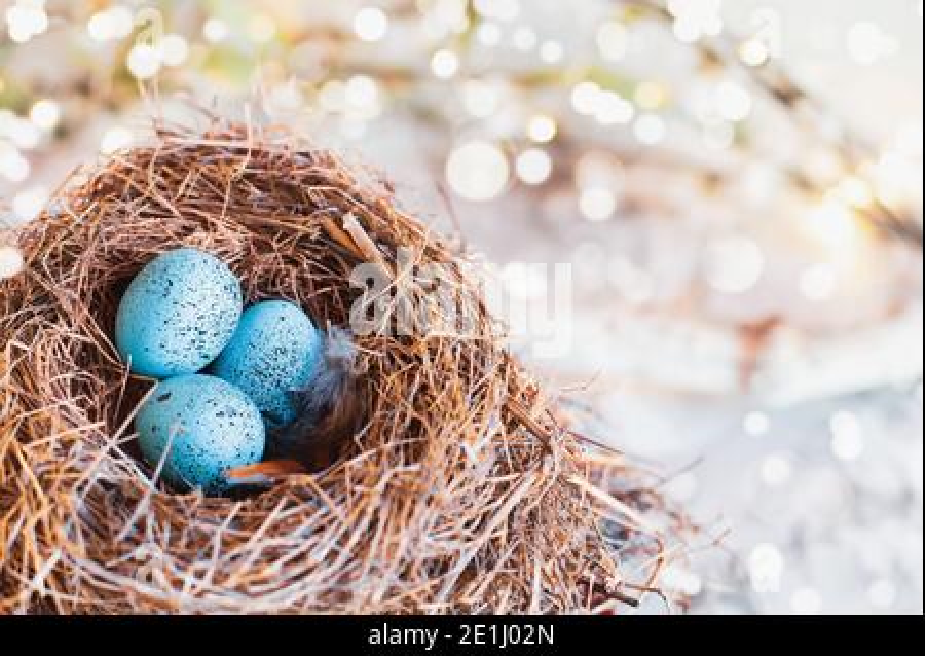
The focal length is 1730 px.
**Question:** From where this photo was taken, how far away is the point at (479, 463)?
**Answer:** 0.322 m

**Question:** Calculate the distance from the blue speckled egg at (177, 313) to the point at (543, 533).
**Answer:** 0.086 m

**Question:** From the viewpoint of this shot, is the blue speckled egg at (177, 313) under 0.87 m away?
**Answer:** yep

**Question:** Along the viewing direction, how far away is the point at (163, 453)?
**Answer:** 0.334 m

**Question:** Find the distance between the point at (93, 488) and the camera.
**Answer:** 0.314 m

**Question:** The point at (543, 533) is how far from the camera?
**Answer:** 0.326 m

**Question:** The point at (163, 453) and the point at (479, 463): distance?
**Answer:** 0.062 m

